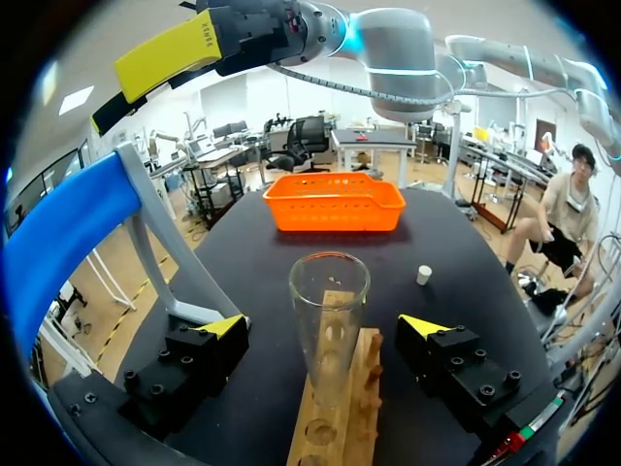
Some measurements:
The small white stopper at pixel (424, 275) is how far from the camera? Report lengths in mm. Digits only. 288
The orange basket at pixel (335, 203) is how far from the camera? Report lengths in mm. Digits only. 393
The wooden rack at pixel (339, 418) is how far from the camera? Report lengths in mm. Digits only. 103
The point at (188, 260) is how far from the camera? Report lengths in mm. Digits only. 187
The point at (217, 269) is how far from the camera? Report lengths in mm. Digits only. 367
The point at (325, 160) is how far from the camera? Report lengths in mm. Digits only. 3699
